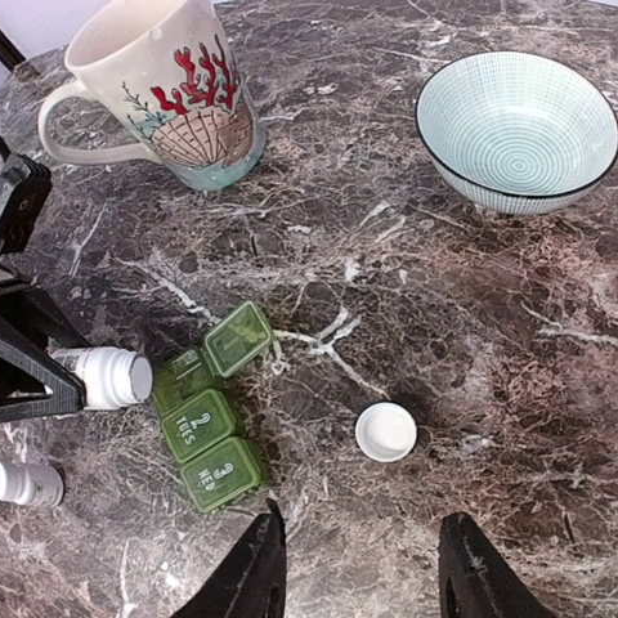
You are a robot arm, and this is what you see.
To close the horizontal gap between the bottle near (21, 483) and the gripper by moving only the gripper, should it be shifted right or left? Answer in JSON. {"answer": "left"}
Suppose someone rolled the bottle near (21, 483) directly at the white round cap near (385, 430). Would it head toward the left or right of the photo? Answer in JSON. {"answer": "right"}
